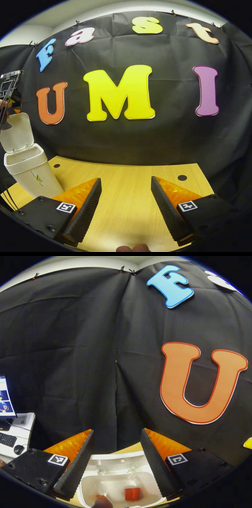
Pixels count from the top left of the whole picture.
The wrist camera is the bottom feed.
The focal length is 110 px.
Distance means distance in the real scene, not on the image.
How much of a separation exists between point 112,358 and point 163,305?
41.1 centimetres

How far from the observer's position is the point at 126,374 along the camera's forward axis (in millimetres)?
566

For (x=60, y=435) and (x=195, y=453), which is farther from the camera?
(x=60, y=435)

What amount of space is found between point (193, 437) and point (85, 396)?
23.87 inches

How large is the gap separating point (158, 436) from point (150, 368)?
38.8 cm

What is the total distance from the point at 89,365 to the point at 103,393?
0.200 metres

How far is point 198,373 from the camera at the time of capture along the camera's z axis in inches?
12.61

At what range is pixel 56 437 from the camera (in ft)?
2.349

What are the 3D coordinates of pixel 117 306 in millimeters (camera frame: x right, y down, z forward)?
(-43, -480, 495)

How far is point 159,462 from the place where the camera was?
6.8 cm

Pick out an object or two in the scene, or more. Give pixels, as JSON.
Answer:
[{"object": "red pop can", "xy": [132, 494]}, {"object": "open garbage bin", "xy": [121, 483]}]

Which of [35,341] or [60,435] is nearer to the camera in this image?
[35,341]

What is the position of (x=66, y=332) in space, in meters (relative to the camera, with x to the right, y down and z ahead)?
(-0.316, -0.304, 0.486)

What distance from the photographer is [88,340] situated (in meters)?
0.530

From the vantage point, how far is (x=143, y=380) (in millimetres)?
500

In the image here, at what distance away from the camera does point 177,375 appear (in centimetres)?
38.6

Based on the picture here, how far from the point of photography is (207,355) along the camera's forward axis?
28.2cm

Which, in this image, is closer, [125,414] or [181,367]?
[181,367]
